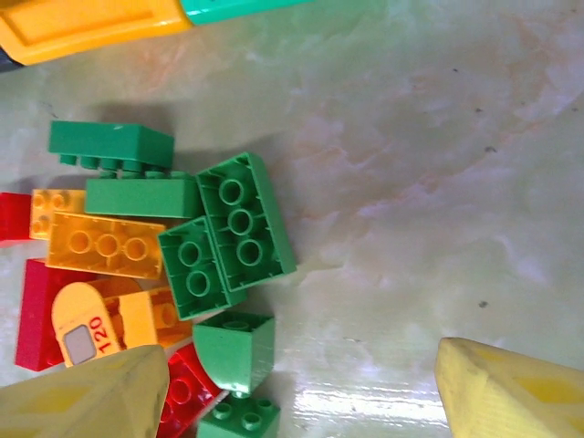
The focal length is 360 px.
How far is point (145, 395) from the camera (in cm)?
8.2
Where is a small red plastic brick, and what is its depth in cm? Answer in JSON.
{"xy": [37, 347], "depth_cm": 20.3}
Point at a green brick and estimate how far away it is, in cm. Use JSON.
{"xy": [234, 341], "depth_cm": 16.6}
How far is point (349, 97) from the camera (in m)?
0.184
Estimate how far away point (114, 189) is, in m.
0.189
